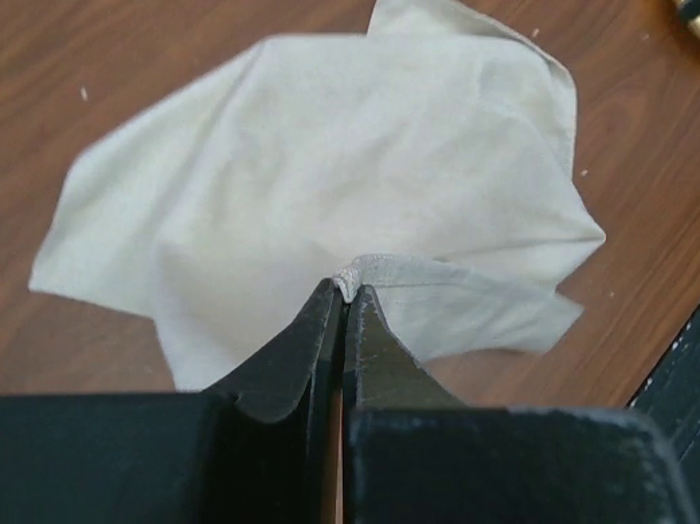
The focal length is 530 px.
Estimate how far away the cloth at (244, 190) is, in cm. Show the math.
Real size ≈ 42.7 cm
Endpoints: (57, 211), (571, 154)
Size in pixels = √((571 − 57)² + (211 − 154)²) = 517 px
Depth = focal length × real size / size in pixels = 530 × 42.7 / 517 = 43.8 cm
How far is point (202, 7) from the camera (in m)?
0.435
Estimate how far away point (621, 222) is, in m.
0.478
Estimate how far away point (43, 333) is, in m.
0.370
